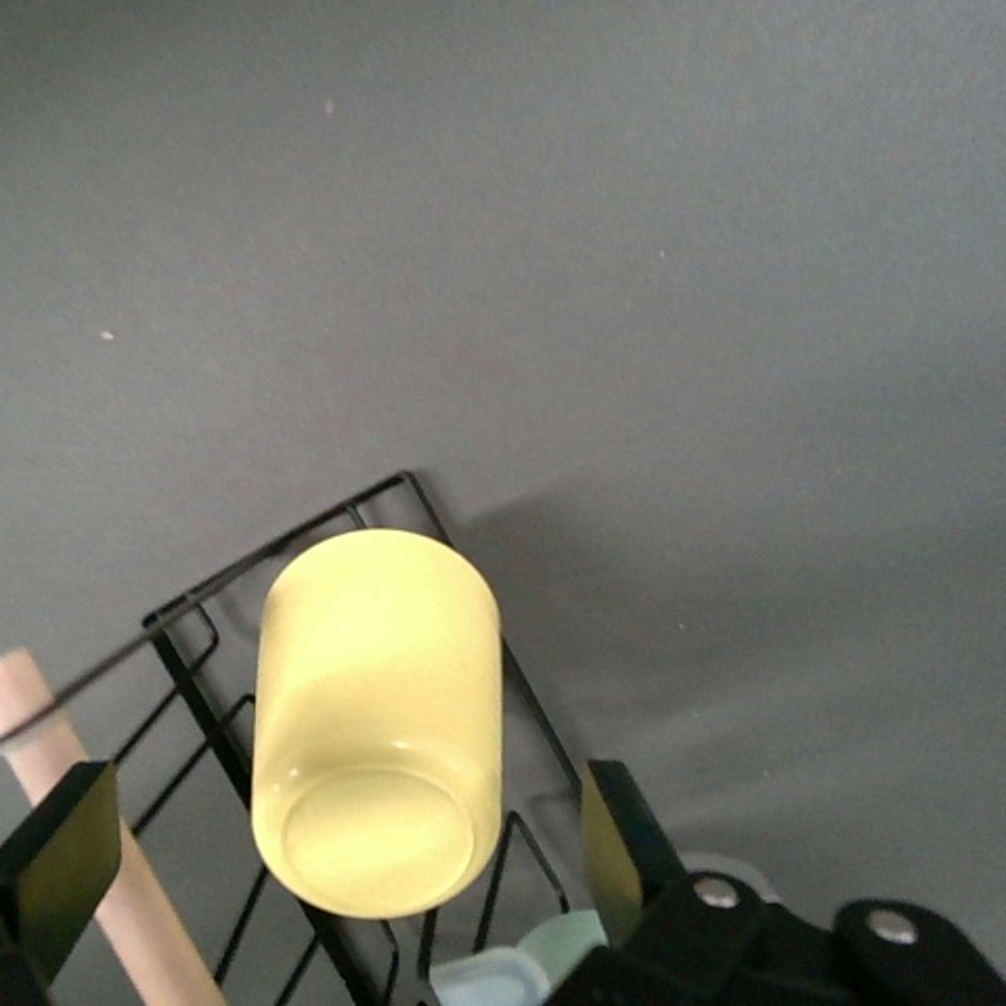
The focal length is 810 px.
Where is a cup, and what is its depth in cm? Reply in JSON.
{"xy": [378, 713], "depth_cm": 18.2}
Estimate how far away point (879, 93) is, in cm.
27.6
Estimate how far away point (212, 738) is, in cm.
35.0
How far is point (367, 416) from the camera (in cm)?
32.2
